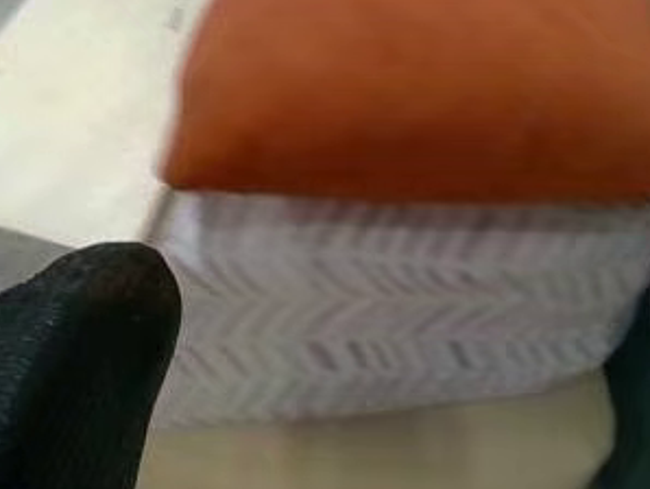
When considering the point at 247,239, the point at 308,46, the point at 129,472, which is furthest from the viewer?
the point at 247,239

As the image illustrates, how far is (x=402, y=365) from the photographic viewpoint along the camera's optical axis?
52.2 centimetres

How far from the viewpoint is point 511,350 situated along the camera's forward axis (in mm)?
529

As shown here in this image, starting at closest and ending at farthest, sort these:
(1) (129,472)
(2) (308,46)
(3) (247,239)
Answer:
(1) (129,472), (2) (308,46), (3) (247,239)

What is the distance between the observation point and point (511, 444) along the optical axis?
1.947 feet

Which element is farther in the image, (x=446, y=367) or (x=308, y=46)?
(x=446, y=367)

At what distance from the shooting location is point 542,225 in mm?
460

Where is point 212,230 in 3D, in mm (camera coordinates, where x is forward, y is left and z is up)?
(452, 57, 7)

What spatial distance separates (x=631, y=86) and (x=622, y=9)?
44 millimetres

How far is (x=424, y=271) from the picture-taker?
0.466 meters

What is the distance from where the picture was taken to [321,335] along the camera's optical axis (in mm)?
494

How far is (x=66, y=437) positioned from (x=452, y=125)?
30.7 centimetres

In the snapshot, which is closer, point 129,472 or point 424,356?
point 129,472

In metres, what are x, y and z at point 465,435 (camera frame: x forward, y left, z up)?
(0.584, -0.093, -0.126)

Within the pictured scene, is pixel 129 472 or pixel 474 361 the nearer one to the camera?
pixel 129 472

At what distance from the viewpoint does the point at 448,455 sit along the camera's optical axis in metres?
0.595

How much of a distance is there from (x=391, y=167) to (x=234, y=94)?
2.83 inches

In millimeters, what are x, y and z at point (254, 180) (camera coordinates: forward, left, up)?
(372, 30, 27)

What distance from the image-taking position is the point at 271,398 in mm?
528

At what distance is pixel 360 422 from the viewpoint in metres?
0.561

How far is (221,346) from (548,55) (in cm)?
23.9

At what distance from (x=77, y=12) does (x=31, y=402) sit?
0.511 metres

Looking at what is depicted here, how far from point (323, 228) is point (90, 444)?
1.248 feet
